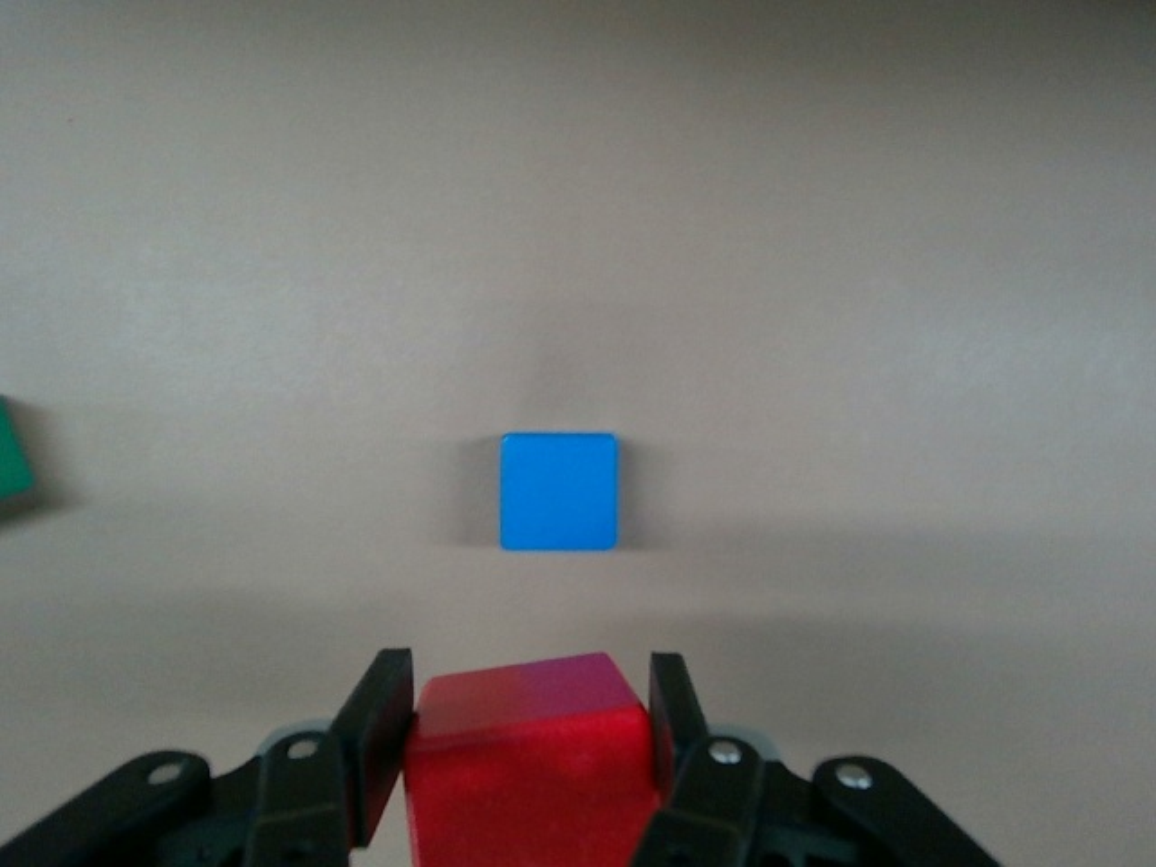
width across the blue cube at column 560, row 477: 4.8 centimeters
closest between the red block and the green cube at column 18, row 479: the red block
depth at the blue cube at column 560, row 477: 28.9 centimeters
